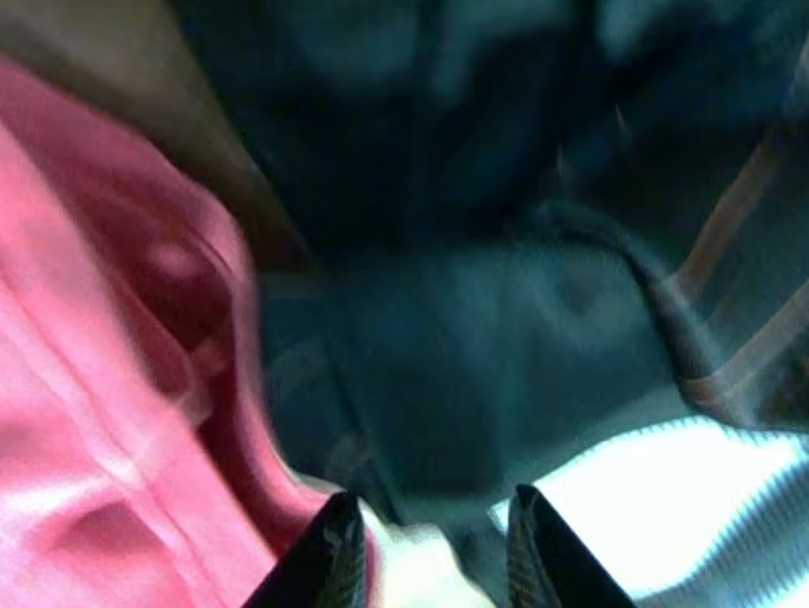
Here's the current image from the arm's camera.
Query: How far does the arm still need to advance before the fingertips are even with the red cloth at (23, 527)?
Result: 2.7 cm.
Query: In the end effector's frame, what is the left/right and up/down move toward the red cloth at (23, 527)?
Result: 8.1 cm to the left, 2.4 cm down.
